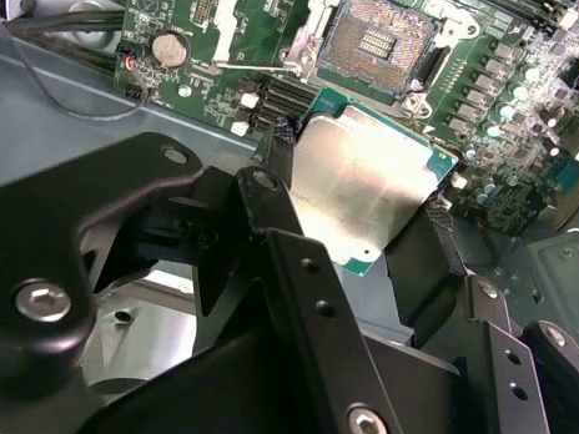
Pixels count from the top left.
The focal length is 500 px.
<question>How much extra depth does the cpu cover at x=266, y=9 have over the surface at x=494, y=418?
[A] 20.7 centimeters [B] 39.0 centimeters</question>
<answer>[A]</answer>
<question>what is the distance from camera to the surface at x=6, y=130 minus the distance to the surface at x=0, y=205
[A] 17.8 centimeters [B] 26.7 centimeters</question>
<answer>[A]</answer>
